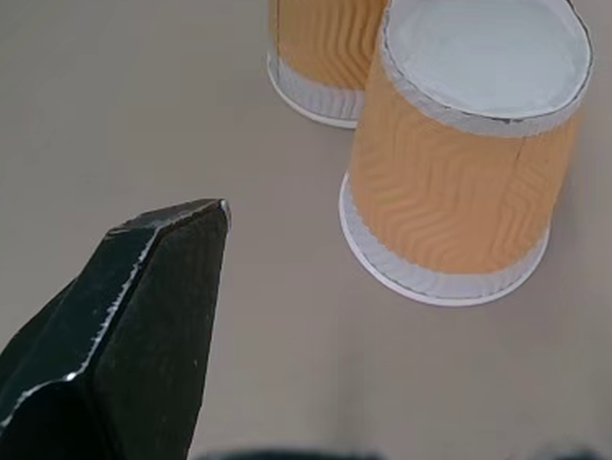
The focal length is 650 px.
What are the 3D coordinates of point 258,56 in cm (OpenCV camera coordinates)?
(-1.9, -7.0, 26.2)

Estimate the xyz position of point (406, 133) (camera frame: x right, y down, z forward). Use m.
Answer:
(0.024, -0.023, 0.153)

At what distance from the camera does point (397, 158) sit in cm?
16.3

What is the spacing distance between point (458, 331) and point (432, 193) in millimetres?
61

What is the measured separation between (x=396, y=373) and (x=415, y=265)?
1.35 inches

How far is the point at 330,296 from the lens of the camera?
21.1 cm

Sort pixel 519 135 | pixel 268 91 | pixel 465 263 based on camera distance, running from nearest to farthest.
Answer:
pixel 519 135 < pixel 465 263 < pixel 268 91

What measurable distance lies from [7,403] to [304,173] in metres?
0.180

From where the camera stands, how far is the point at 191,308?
8.7 cm

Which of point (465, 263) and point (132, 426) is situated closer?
point (132, 426)

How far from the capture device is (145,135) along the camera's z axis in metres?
0.245

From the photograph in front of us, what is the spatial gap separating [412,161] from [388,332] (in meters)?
0.067

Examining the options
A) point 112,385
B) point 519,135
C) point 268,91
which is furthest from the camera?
point 268,91

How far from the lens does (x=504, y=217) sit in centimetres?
16.4

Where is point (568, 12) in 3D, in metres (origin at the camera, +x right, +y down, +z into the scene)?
(0.065, -0.054, 0.151)

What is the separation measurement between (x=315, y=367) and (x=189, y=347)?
0.391 feet

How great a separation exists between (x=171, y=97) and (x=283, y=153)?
51mm

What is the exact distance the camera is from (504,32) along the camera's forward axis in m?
0.152

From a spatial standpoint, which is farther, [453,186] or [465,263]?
[465,263]

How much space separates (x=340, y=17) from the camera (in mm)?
195

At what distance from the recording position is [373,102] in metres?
0.164

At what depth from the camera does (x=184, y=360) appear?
0.274ft

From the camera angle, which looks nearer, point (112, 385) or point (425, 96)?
point (112, 385)
